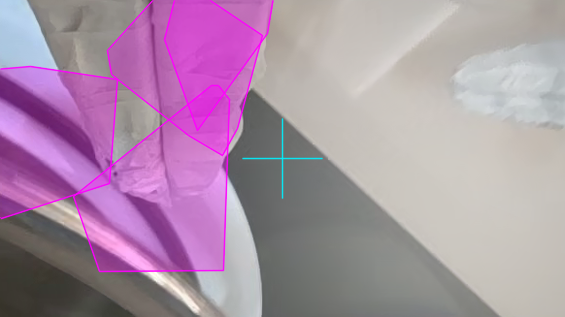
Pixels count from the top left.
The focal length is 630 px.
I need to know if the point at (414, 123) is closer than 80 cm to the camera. yes
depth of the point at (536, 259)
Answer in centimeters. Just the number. 52.7
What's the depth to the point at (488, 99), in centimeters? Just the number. 23.9
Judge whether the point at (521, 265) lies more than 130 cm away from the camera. no
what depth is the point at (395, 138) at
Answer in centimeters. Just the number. 39.3
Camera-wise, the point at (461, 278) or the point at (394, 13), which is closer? point at (394, 13)
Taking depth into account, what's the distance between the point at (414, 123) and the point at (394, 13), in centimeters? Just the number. 7.9
